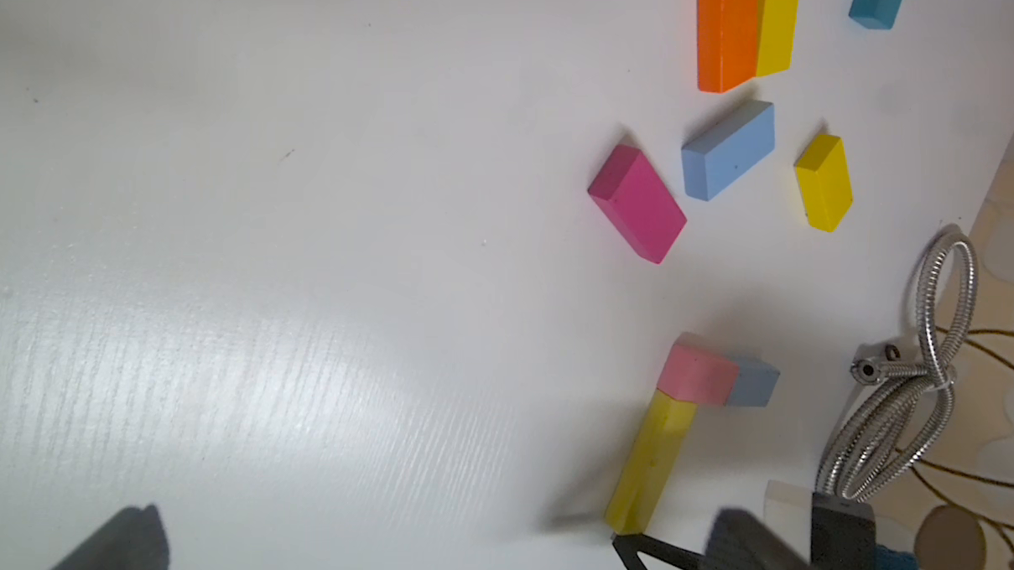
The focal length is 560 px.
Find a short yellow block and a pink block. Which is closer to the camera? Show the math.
Short yellow block: pixel (669, 416), depth ≈ 34.7 cm
Pink block: pixel (631, 192), depth ≈ 27.3 cm
Compare the depths: 27.3 < 34.7
Closer: pink block
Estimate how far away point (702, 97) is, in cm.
30.1
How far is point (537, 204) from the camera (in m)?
0.260
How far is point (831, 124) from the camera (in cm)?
37.9
